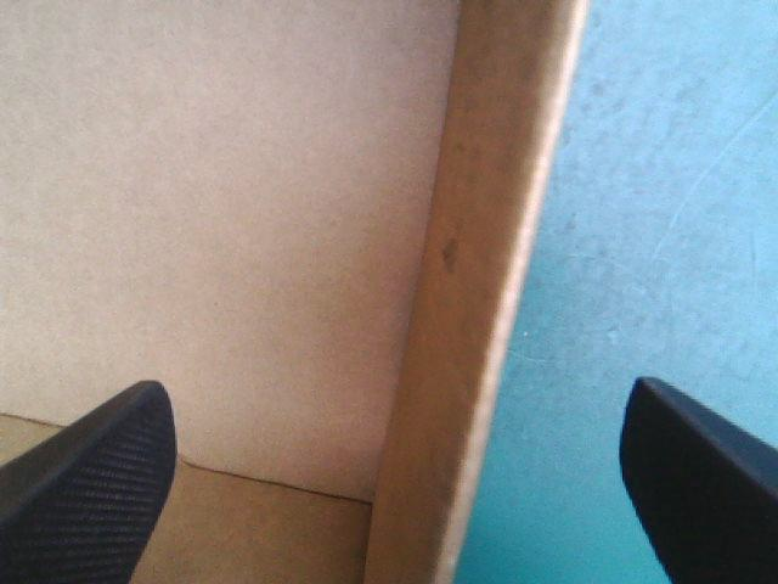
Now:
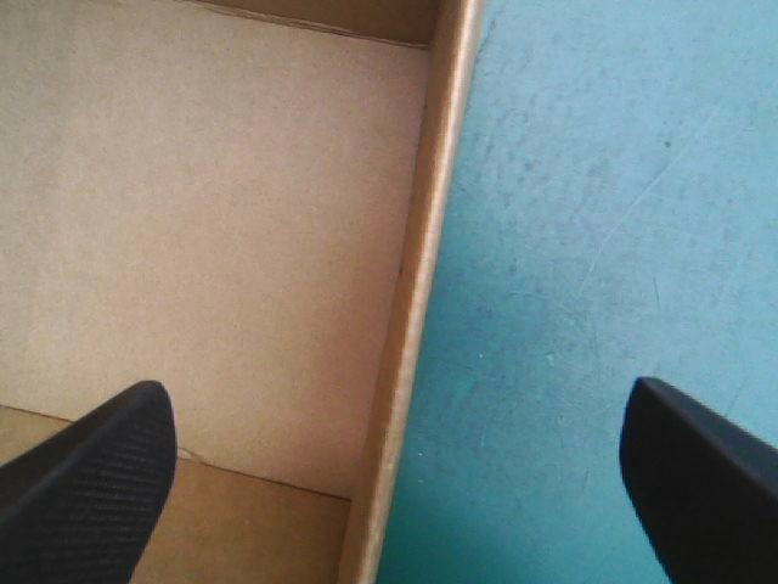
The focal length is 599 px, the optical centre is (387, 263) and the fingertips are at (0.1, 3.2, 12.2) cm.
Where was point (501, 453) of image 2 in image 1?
[546, 445]
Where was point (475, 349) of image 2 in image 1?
[519, 326]
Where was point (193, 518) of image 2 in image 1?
[181, 523]
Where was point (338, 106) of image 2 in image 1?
[339, 7]
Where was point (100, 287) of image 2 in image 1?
[40, 258]
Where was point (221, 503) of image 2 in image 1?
[213, 507]
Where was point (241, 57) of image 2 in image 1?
out of view
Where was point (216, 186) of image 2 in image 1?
[179, 124]
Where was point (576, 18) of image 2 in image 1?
out of view
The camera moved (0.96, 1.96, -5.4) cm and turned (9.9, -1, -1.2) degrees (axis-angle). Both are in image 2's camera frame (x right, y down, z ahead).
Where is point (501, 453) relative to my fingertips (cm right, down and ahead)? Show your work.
Same point in image 1: (546, 445)
Lens distortion: small
Without the rotation = (546, 445) rotated by (-9.9, 1, 1.2) degrees = (564, 571)
Parallax in y = 571 - 453 = 118 px
Pixels from centre = 571 - 263 = 308 px
Depth = (focal length * move down - pixels from centre * move ahead) / parallax = (599 * 1.96 - 308 * (-5.4)) / 118 = (1174.04 - (-1663.2)) / 118 = 2837.24 / 118 = 24.0 cm
Right of the camera = (x - centre x) * depth / focal length = (501 - 387) * 24.0 / 599 = 4.6 cm
Down from the camera = (y - centre y) * depth / focal length = (453 - 263) * 24.0 / 599 = 7.6 cm
Offset = (right, down, depth) - fingertips = (4.6, 7.6, 24.0) - (0.1, 3.2, 12.2) = (4.5, 4.4, 11.8) cm
Would the fingertips close on that exact spot? no
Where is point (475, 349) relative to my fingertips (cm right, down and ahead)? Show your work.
Same point in image 1: (519, 326)
Lens distortion: small
Without the rotation = (519, 326) rotated by (-9.9, 1, 1.2) degrees = (532, 437)
Parallax in y = 437 - 349 = 88 px
Pixels from centre = 437 - 263 = 174 px
Depth = (focal length * move down - pixels from centre * move ahead) / parallax = (599 * 1.96 - 174 * (-5.4)) / 88 = (1174.04 - (-939.6)) / 88 = 2113.64 / 88 = 24.0 cm
Right of the camera = (x - centre x) * depth / focal length = (475 - 387) * 24.0 / 599 = 3.5 cm
Down from the camera = (y - centre y) * depth / focal length = (349 - 263) * 24.0 / 599 = 3.4 cm
Offset = (right, down, depth) - fingertips = (3.5, 3.4, 24.0) - (0.1, 3.2, 12.2) = (3.4, 0.2, 11.8) cm
Would the fingertips close on that exact spot? no
